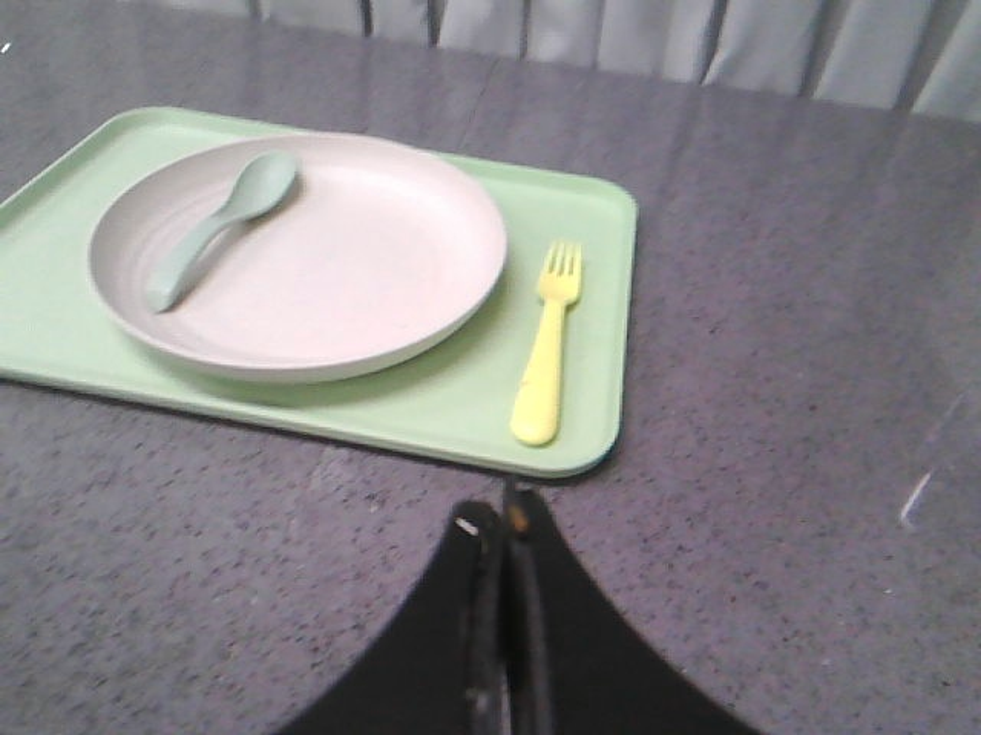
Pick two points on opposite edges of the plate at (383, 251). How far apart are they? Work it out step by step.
True span ≈ 21.7 cm
Edge pixels: (89, 258), (505, 258)
Span in the image = 505 - 89 = 416 px
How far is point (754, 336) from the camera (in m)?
0.43
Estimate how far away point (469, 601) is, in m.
0.08
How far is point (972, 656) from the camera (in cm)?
29.1
